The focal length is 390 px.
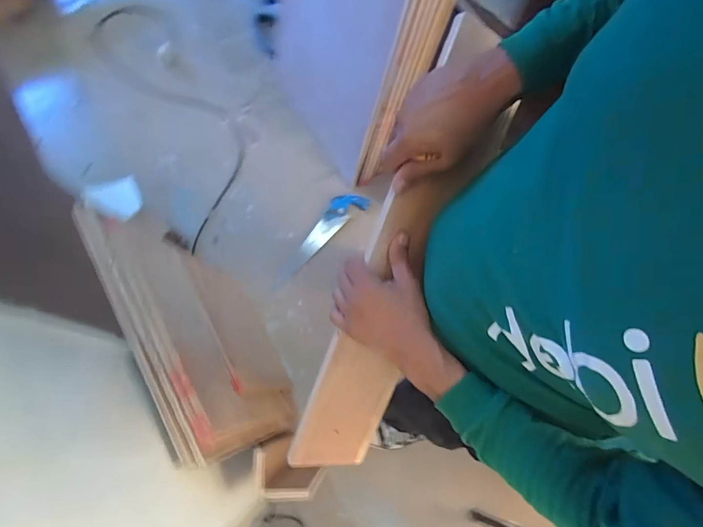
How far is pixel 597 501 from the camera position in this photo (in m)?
0.318

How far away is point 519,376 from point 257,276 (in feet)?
3.780

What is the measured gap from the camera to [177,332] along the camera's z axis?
0.818 metres

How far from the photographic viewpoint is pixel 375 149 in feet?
4.483

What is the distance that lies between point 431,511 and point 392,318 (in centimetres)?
107.0

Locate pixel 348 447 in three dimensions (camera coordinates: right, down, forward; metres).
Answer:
(-0.004, 0.277, 0.573)

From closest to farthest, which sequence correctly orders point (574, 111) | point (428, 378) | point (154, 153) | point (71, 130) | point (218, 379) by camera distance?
point (574, 111) < point (428, 378) < point (218, 379) < point (71, 130) < point (154, 153)

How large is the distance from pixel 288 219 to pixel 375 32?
3.146ft

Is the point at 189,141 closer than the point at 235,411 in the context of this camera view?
No

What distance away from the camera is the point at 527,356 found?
0.328m

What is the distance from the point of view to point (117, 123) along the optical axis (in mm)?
1466

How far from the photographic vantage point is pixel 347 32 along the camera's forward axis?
176.2 cm

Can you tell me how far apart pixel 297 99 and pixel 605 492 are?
1.683m

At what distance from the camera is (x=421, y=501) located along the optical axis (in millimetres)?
1202

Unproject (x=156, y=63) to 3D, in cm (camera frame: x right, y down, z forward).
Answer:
(-77.8, -79.6, 165.6)

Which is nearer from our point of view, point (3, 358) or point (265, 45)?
point (3, 358)

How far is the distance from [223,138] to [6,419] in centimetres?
131.8

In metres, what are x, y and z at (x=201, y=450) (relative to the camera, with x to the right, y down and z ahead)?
(-0.275, 0.344, 0.706)

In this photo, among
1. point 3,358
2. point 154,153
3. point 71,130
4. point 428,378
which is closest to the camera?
point 428,378

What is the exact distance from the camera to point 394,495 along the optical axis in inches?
47.54

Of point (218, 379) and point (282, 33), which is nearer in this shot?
point (218, 379)

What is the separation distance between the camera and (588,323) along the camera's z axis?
0.251m

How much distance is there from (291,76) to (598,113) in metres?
1.657
